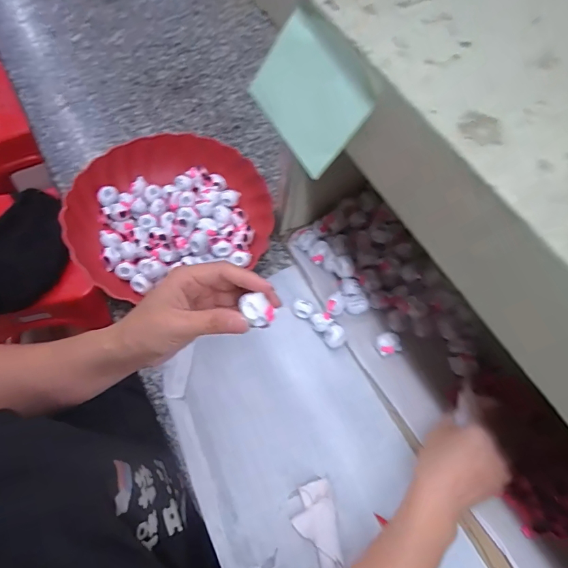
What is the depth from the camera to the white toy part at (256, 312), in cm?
29.0
